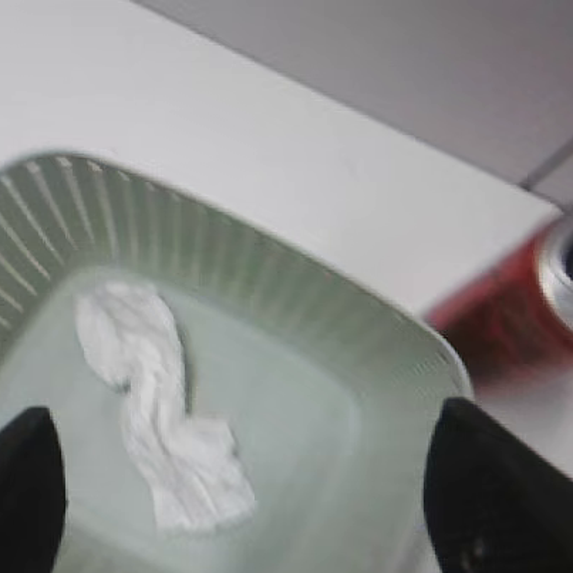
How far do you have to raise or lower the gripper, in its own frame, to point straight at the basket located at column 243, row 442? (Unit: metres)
down: 0.131
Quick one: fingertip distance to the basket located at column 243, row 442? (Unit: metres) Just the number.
0.234
